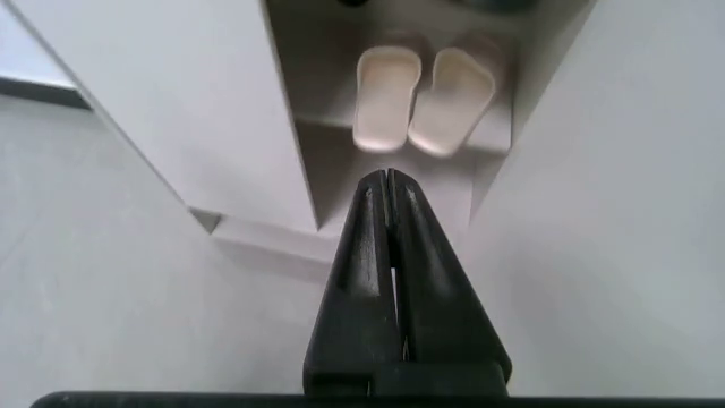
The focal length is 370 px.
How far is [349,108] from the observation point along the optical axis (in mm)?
513

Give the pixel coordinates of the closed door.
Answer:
(170, 102)

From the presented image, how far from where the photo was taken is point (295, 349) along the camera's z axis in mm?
672

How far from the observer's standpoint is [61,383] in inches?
26.19

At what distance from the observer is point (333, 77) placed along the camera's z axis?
1.731ft

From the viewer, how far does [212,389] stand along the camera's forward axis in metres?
0.64

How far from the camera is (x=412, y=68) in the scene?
48.5 cm

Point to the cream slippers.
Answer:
[425,101]

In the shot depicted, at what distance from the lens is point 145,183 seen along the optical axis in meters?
0.87
